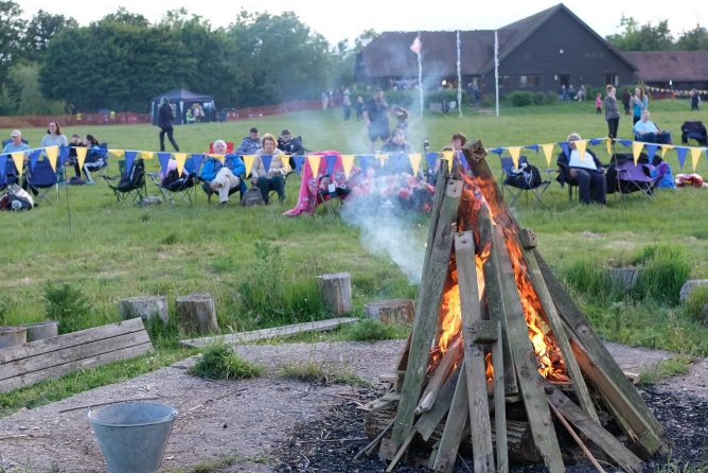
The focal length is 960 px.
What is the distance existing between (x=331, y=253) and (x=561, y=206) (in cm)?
519

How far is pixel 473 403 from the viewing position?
4.81 meters

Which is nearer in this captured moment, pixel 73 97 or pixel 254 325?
pixel 254 325

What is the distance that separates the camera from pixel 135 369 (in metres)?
7.04

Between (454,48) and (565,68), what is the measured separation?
10835 millimetres

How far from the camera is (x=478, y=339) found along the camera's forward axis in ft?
16.0

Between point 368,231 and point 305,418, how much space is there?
756 centimetres

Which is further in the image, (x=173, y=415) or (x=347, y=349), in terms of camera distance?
(x=347, y=349)

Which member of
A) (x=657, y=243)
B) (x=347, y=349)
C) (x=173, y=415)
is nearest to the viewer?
(x=173, y=415)

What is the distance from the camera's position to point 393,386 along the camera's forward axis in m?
5.55

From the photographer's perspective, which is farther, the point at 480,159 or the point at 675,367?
the point at 675,367

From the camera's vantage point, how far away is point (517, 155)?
16.7 meters

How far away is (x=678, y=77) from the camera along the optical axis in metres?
74.1

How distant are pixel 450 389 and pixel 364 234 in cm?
791

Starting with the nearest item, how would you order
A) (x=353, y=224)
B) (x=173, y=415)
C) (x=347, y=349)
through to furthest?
(x=173, y=415)
(x=347, y=349)
(x=353, y=224)

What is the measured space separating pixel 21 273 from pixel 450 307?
708cm

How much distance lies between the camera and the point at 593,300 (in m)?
8.76

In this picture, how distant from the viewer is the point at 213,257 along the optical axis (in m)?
11.6

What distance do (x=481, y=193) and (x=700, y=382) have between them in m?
2.35

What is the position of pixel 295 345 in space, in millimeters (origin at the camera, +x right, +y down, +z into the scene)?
(-461, 853, 7599)

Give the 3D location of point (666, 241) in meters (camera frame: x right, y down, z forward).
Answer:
(3.84, 0.06, 11.77)

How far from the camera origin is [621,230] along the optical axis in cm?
1272

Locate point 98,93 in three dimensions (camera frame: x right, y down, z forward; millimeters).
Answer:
(-19791, -11035, 74506)
